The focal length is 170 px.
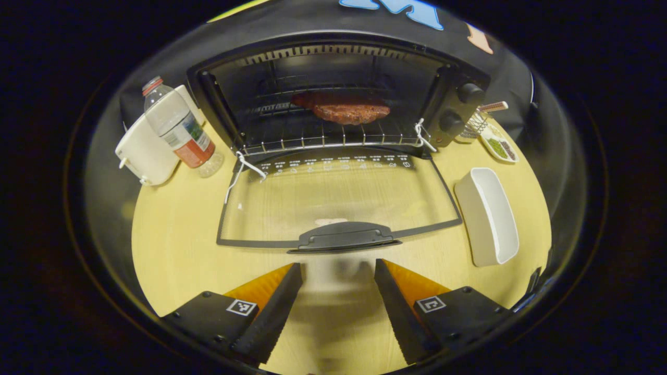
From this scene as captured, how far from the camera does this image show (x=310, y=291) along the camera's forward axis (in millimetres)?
153

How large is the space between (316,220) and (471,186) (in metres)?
0.21

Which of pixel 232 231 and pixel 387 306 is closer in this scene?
pixel 387 306

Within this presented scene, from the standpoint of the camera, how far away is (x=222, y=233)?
18.1 centimetres

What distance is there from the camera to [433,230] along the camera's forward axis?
0.18 m

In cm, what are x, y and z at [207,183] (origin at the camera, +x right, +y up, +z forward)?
(-21.6, 1.5, 22.4)

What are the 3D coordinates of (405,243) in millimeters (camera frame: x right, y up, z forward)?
(85, -70, 177)

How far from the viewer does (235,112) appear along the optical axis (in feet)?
0.54

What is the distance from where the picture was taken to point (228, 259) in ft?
0.55

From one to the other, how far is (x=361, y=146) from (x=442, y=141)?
13.2 cm

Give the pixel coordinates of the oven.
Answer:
(333, 99)

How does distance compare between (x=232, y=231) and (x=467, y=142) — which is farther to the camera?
(x=467, y=142)

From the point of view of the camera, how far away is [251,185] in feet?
0.71

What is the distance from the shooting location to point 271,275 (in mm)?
112

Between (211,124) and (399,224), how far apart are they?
273 millimetres

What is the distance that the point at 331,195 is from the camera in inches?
8.17

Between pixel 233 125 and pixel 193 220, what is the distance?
180 millimetres

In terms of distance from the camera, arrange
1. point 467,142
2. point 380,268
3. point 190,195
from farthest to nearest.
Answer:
point 467,142, point 190,195, point 380,268
